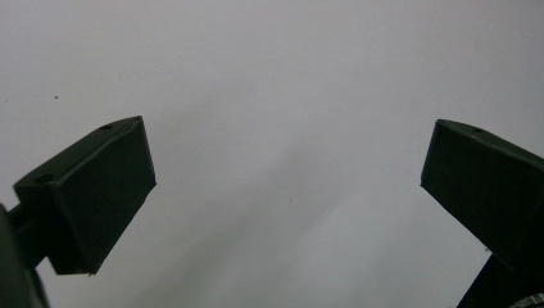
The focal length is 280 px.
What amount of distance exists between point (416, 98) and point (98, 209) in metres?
0.224

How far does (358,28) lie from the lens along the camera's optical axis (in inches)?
9.78

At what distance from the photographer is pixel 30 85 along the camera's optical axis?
0.593 feet

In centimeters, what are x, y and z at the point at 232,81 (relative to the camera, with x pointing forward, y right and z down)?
(20.3, -2.9, -5.3)

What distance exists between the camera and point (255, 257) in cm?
14.9

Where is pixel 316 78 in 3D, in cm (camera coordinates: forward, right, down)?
(21.4, 3.4, -5.8)

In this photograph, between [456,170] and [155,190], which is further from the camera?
[155,190]

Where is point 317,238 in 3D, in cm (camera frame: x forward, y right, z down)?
(15.8, 2.6, 4.7)

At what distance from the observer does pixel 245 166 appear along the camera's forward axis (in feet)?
0.566

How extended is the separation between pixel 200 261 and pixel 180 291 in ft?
0.055

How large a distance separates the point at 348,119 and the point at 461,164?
0.421ft

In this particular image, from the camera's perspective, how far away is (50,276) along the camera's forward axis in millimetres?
131

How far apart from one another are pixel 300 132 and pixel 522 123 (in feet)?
0.597

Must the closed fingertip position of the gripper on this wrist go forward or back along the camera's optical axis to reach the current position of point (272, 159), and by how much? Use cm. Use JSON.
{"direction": "forward", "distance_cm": 6.9}

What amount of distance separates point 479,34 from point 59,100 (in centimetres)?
35.8

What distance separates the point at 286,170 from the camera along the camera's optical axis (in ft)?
0.573

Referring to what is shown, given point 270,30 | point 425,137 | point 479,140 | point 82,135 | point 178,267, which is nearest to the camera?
point 479,140

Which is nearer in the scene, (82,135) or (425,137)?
(82,135)

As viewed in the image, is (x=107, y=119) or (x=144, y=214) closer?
(x=144, y=214)

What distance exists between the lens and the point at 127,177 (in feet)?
0.252

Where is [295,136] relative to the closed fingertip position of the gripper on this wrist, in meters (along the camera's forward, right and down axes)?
(0.079, 0.011, -0.007)

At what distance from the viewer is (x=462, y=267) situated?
0.525ft

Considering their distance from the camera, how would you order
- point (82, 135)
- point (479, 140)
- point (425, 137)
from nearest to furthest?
point (479, 140)
point (82, 135)
point (425, 137)

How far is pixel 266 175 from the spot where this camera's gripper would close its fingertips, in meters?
0.067

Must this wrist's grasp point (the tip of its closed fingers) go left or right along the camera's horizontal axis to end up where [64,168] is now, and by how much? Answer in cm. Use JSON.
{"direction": "left", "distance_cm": 4.9}

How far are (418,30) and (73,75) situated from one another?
0.288 meters

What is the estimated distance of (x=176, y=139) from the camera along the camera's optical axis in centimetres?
17.5
